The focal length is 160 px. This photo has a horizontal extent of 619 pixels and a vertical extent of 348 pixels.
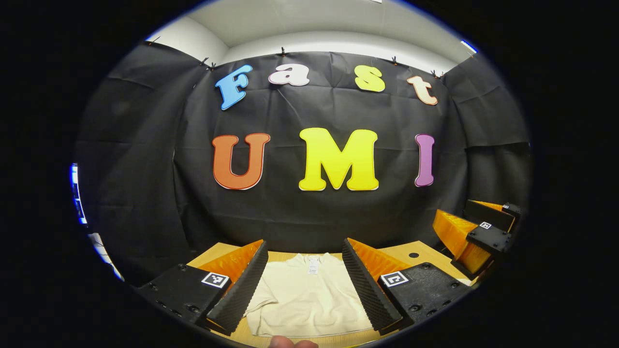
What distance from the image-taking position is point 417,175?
0.61 meters

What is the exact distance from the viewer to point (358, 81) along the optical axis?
627mm

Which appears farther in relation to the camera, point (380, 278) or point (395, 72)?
point (395, 72)

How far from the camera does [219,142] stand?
646 millimetres

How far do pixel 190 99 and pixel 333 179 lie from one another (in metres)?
0.95

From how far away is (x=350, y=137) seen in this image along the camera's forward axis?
2.020ft

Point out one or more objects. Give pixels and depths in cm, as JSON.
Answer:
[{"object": "wooden table", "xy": [425, 251], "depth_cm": 47.0}, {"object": "cream garment", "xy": [307, 295], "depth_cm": 30.9}]

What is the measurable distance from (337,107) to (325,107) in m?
0.06

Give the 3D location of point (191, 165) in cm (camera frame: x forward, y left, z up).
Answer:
(60.6, 58.2, 6.9)

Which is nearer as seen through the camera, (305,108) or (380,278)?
(380,278)

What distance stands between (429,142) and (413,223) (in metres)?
0.47

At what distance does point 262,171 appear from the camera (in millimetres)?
637

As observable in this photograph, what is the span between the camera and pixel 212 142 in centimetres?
64.7

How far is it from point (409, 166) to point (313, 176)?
17.97 inches

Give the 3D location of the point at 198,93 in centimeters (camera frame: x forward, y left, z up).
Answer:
(60.1, 64.5, 56.2)

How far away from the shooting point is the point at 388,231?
61.3 centimetres

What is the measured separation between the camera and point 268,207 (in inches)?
24.71
